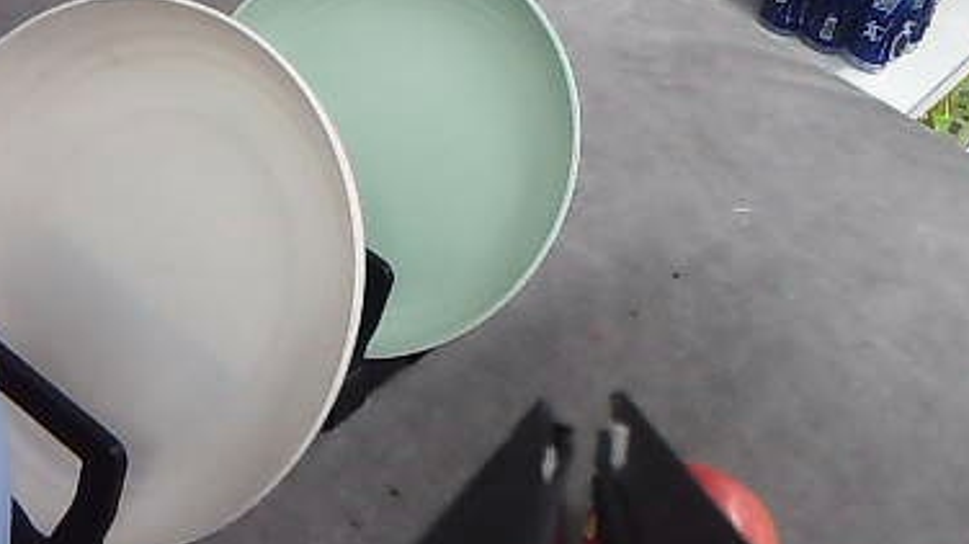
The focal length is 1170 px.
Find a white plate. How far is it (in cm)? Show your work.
Pixel: (130, 186)
Opposite edges: (31, 19), (292, 460)
Apparent size = sqrt((292 - 31)**2 + (460 - 19)**2) = 512 px
Physical size ~ 20.0 cm
Distance from the camera = focal length * physical size / apparent size = 1170 * 20.0 / 512 = 45.7 cm
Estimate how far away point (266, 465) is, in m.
0.415
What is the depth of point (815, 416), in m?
0.648
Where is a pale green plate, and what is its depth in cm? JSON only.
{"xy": [429, 58], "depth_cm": 58.9}
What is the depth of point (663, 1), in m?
1.048
